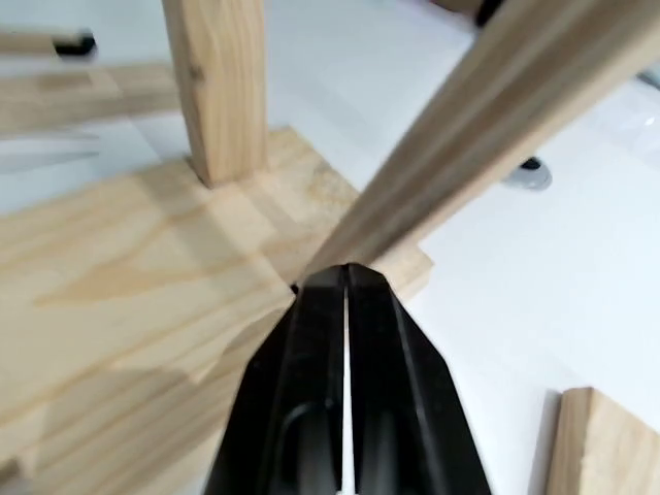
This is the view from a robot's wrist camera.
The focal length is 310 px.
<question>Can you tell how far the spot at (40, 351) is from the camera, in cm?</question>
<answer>about 11.3 cm</answer>
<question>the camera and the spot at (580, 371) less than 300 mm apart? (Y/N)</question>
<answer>Y</answer>
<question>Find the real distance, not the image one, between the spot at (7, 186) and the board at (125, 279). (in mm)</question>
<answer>about 120 mm</answer>
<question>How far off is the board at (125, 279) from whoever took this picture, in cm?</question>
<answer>about 13.2 cm</answer>
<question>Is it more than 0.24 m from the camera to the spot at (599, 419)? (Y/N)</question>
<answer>N</answer>
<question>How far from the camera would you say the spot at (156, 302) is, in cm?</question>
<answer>about 13.0 cm</answer>
